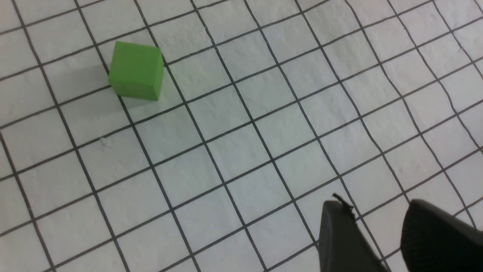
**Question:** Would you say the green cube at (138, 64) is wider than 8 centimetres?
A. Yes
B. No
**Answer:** B. No

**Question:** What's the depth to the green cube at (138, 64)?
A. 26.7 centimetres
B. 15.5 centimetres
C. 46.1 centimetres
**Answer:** A. 26.7 centimetres

